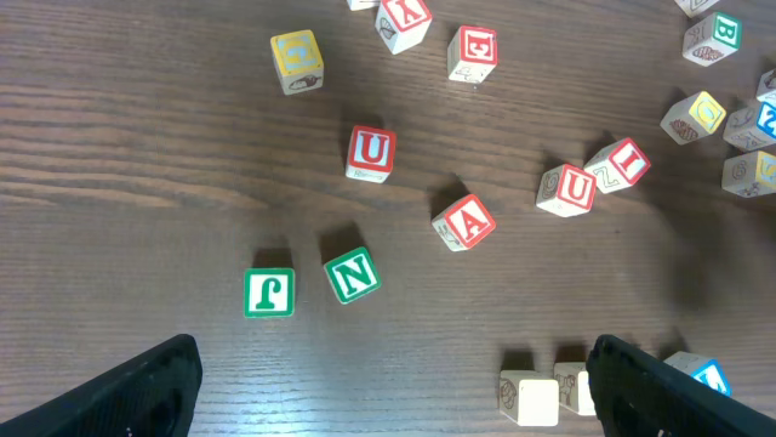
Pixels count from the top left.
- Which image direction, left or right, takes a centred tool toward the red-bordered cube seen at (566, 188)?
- Right.
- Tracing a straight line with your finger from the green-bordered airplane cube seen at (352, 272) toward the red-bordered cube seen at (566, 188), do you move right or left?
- Right.
